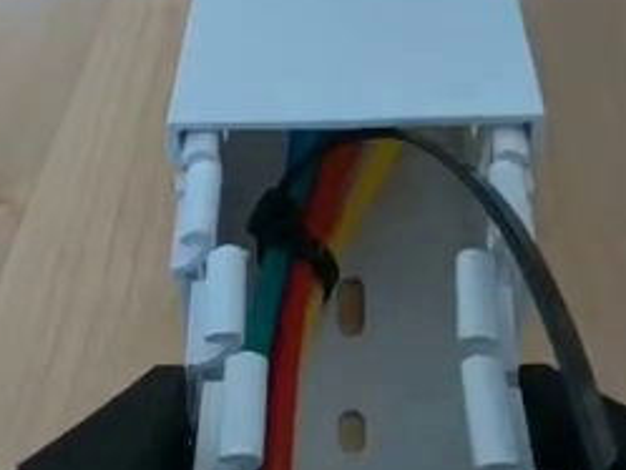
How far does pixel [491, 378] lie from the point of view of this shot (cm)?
About 9.8 centimeters.
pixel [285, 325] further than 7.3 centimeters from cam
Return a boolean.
true
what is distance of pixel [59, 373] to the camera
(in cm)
Roughly 14.1 centimeters from the viewpoint.
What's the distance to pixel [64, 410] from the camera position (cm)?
Pixel [64, 410] sits about 13.6 centimeters away.
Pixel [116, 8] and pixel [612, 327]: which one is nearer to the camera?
It's pixel [612, 327].
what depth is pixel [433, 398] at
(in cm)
I'd estimate 13.2 centimeters.
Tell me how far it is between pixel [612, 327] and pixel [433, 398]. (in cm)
About 3.7 centimeters.
